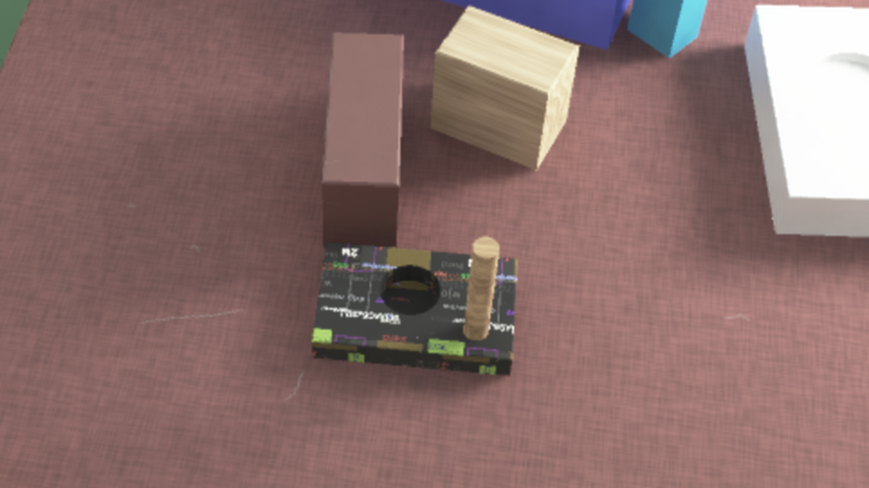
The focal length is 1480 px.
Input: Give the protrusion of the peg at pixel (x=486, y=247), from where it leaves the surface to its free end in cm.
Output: approx. 6 cm
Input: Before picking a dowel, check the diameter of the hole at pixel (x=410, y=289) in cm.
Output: approx. 3 cm
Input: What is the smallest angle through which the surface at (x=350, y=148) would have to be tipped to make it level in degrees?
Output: approx. 0 degrees
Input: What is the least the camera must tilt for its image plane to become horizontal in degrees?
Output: approx. 37 degrees
